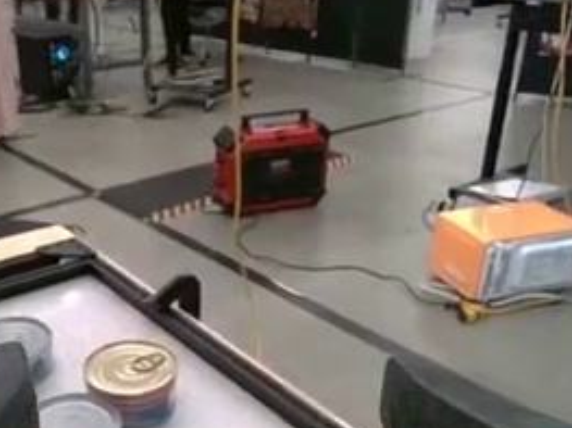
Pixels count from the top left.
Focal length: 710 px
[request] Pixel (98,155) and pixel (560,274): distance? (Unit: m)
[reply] Approximately 2.48 m.
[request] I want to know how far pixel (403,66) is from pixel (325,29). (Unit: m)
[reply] Roughly 0.74 m in a straight line.
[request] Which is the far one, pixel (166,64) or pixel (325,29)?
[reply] The farther one is pixel (325,29).
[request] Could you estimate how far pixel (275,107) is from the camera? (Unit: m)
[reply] Close to 5.02 m.
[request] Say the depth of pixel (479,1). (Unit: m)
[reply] It's 3.16 m away.
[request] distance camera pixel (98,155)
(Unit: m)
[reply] It's about 4.01 m away.
